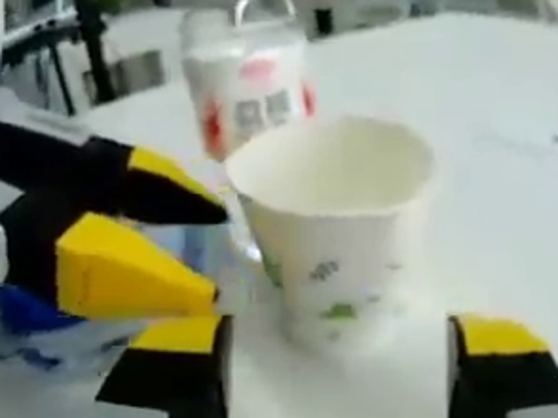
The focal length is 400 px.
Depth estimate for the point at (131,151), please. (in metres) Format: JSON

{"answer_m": 0.162}

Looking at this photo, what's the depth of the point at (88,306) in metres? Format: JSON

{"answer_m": 0.107}

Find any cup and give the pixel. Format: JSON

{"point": [333, 228]}

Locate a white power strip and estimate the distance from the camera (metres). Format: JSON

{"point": null, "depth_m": null}

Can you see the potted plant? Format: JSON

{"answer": false}

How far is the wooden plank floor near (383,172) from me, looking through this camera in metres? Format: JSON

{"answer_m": null}

